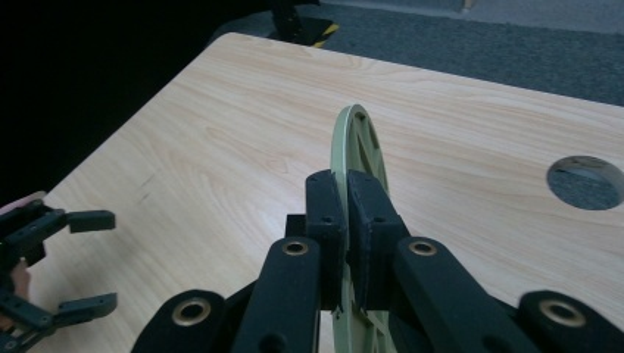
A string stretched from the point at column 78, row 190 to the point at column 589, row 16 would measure 1572mm.
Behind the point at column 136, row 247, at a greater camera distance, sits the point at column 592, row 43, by 706mm.
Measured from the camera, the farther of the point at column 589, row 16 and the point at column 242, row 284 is the point at column 589, row 16.
